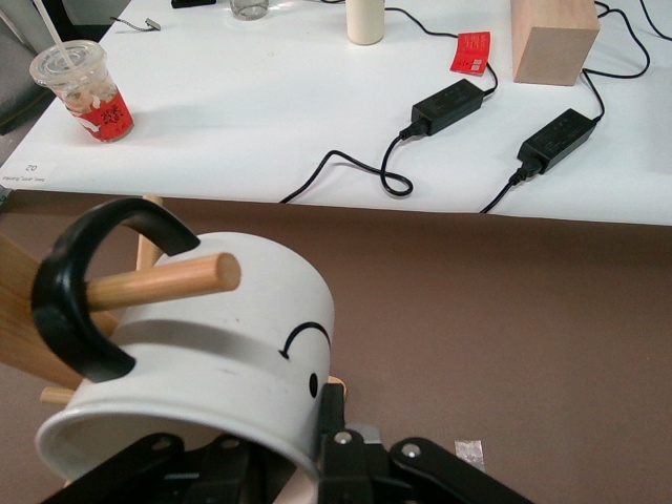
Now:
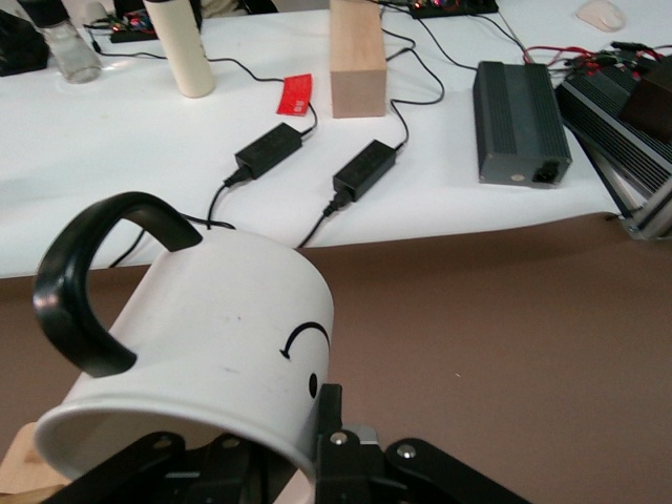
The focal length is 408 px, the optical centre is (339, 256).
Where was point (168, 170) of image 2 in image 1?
[337, 114]
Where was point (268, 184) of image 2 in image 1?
[443, 142]
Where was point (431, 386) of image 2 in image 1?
[644, 389]
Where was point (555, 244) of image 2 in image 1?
out of view
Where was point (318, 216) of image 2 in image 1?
[504, 183]
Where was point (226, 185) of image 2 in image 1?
[401, 136]
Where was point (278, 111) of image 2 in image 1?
[453, 68]
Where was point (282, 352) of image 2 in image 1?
moved
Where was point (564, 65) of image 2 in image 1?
out of view
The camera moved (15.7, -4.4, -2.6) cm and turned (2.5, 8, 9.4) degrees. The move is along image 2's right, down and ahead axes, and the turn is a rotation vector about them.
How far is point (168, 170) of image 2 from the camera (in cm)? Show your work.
Same point in image 1: (337, 114)
Lens distortion: small
Corrected for the turn = (337, 114) rotated by (-2.5, -8, -9.4) degrees = (258, 139)
Disparity in x = 258 − 168 = 90 px
Pixels from centre = 258 − 339 = -81 px
Depth = (focal length × move right − pixels from centre × move ahead) ÷ disparity = (408 × 15.7 − (-81) × (-2.6)) ÷ 90 = (6405.6 − 210.6) ÷ 90 = 6195 ÷ 90 = 68.8 cm
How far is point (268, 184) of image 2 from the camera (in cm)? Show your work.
Same point in image 1: (443, 142)
Lens distortion: small
Corrected for the turn = (443, 142) rotated by (-2.5, -8, -9.4) degrees = (366, 153)
Disparity in x = 366 − 268 = 98 px
Pixels from centre = 366 − 339 = 27 px
Depth = (focal length × move right − pixels from centre × move ahead) ÷ disparity = (408 × 15.7 − 27 × (-2.6)) ÷ 98 = (6405.6 − (-70.2)) ÷ 98 = 6475.8 ÷ 98 = 66.1 cm
